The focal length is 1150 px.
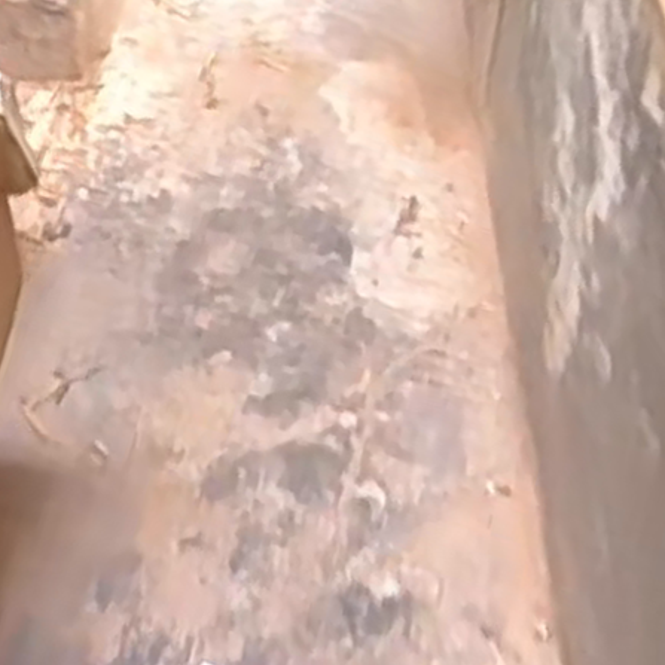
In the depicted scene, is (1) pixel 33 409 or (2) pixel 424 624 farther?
(1) pixel 33 409

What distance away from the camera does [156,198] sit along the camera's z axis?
2.47 meters

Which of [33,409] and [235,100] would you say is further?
[235,100]

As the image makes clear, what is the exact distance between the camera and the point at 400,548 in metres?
1.85

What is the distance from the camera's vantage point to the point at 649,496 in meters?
1.23

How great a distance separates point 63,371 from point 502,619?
0.88m

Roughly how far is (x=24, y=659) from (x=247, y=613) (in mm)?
322

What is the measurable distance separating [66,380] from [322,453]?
478mm

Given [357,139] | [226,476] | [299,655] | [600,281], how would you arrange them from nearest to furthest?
[600,281]
[299,655]
[226,476]
[357,139]

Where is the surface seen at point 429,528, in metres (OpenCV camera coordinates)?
(0.156, 0.312, 1.868)

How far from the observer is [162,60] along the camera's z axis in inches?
113.04

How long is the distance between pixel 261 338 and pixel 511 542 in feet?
2.05

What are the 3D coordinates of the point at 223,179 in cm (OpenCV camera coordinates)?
(-23.8, -33.9, 253.2)

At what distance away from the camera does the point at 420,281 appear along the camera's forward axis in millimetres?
2280

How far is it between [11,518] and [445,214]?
1.08 m

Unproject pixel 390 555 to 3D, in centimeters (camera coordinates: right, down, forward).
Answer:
(9.2, 34.8, 184.2)

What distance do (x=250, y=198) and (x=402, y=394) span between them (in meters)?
0.65

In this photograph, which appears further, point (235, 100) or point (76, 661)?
point (235, 100)

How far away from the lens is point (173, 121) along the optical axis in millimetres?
2702

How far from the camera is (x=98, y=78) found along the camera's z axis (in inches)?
111.21

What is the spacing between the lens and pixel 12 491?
193.5 cm

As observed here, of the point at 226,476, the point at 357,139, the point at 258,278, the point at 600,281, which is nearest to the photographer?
the point at 600,281

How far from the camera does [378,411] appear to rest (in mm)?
2048
